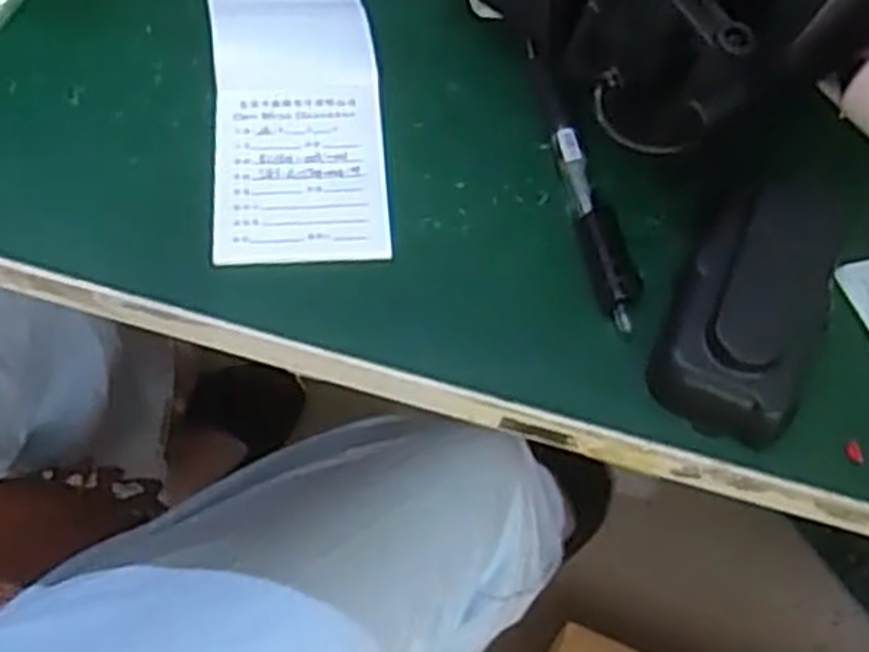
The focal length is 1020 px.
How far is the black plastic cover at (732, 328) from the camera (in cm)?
36.9
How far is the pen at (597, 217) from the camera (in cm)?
38.5
